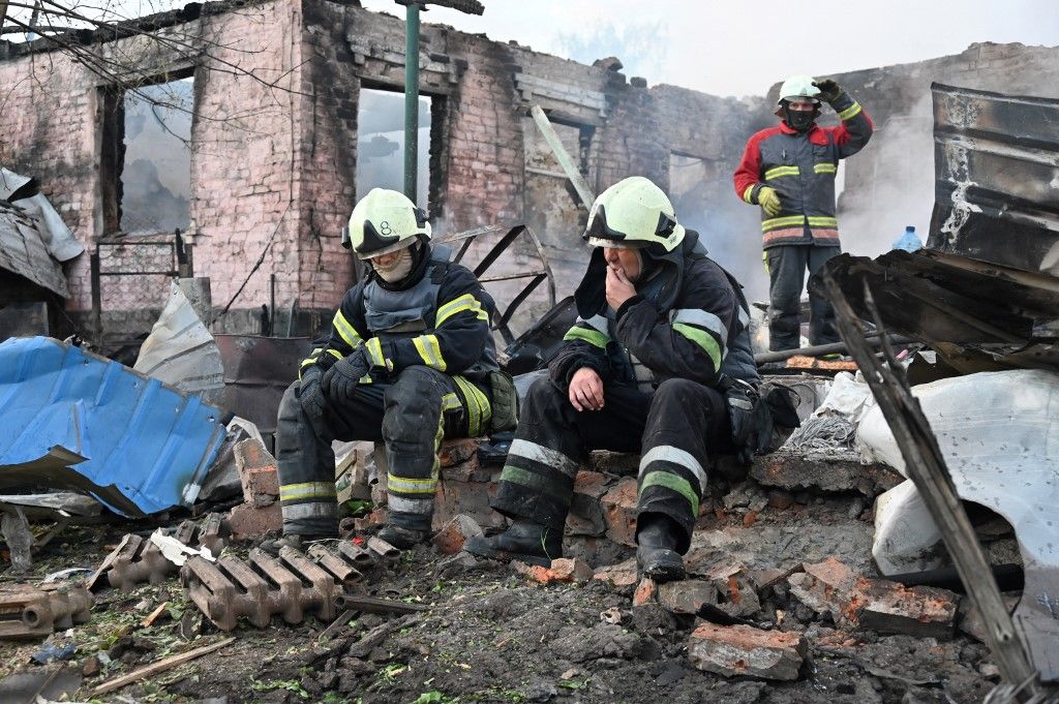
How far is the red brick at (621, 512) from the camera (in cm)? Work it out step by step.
Edges: (626, 477), (622, 544)
True span: about 28.2 cm
Span in pixels = sqrt((626 - 622)^2 + (544 - 477)^2) = 67 px
Focal length: about 1010 px
Depth = focal length * true span / span in pixels = 1010 * 28.2 / 67 = 425.1 cm
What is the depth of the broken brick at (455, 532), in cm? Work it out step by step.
Edges: (438, 551), (473, 519)
True span: about 21.2 cm
Span in pixels = sqrt((473 - 438)^2 + (551 - 519)^2) = 47 px
Depth = focal length * true span / span in pixels = 1010 * 21.2 / 47 = 455.6 cm
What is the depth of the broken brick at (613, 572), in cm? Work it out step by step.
Edges: (593, 579), (637, 567)
True span: about 16.5 cm
Span in pixels = sqrt((637 - 593)^2 + (579 - 567)^2) = 46 px
Depth = focal length * true span / span in pixels = 1010 * 16.5 / 46 = 362.3 cm
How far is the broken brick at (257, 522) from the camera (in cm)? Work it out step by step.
Edges: (226, 523), (282, 520)
True span: about 29.6 cm
Span in pixels = sqrt((282 - 226)^2 + (523 - 520)^2) = 56 px
Depth = focal length * true span / span in pixels = 1010 * 29.6 / 56 = 533.9 cm
